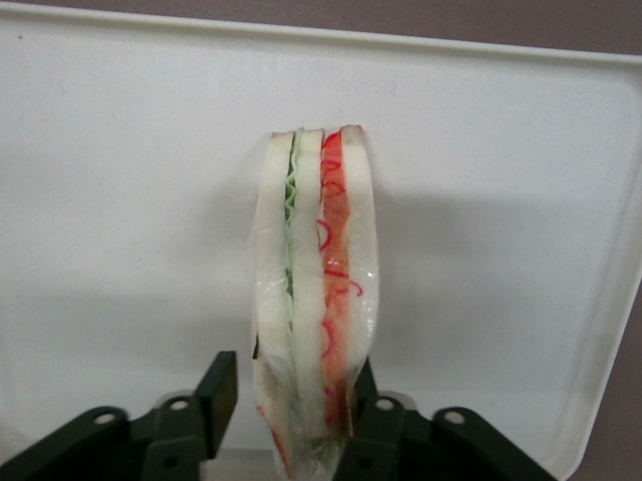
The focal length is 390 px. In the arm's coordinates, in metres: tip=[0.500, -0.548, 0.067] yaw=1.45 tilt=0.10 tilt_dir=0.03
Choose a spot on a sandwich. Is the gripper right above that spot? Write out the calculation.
Sandwich: at (316, 300)
Where the gripper would land: (294, 370)
Error right in the picture ≈ 0.010 m
Error up in the picture ≈ 0.040 m
Picture right, in the arm's axes = (cos(yaw), sin(yaw)) = (cos(1.45), sin(1.45)) = (0.121, 0.993)
Picture up, in the arm's axes = (-sin(yaw), cos(yaw)) = (-0.993, 0.121)
Move = error right · picture right + error up · picture up = 0.010 · (0.121, 0.993) + 0.040 · (-0.993, 0.121) = (-0.039, 0.015) m
Goal = tip + move = (0.500, -0.548) + (-0.039, 0.015) = (0.461, -0.533) m
Distance to move = √((-0.039)² + 0.015²) = 0.042 m
Lined up (within 0.02 m)? 0.042 ≥ 0.02, so no
